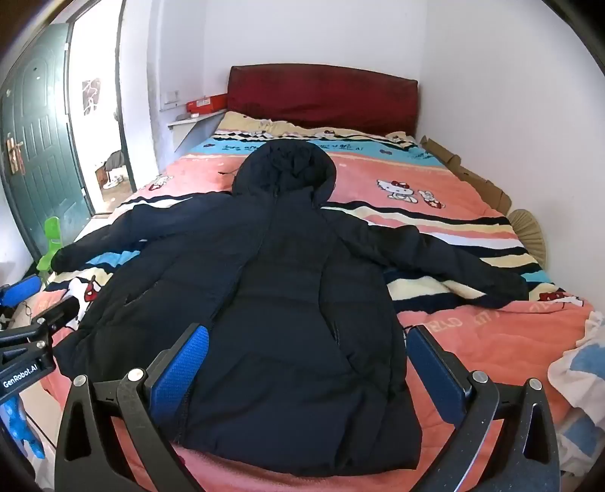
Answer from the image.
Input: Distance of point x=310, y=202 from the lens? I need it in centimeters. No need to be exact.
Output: About 61 centimeters
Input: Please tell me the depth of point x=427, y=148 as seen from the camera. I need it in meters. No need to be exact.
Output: About 1.36 meters
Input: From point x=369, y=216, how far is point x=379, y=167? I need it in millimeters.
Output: About 531 millimeters
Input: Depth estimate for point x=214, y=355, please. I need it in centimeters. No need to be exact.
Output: About 23 centimeters
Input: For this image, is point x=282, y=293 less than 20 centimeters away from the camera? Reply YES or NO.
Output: NO
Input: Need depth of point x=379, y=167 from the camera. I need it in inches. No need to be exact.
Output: About 41 inches
